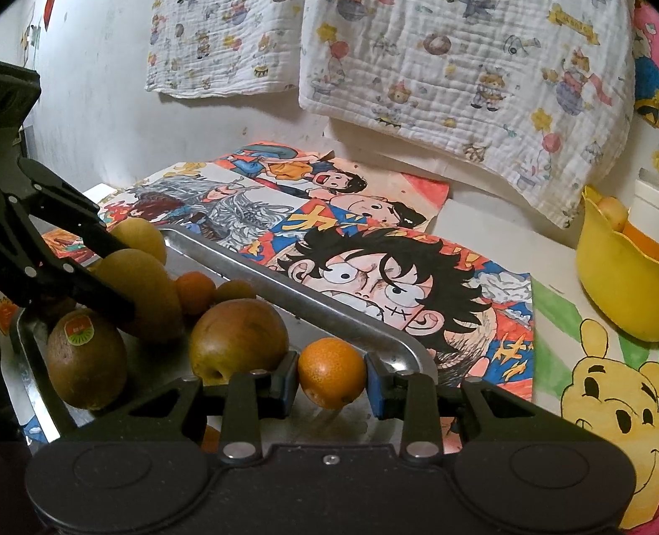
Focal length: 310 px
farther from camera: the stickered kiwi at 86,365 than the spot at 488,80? nope
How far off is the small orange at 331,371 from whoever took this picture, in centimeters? 12.2 centimeters
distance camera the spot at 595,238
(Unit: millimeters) 235 millimeters
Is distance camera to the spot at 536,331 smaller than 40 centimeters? yep
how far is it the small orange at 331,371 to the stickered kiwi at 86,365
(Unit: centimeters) 12.5 centimeters
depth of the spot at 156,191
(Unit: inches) 14.5 inches
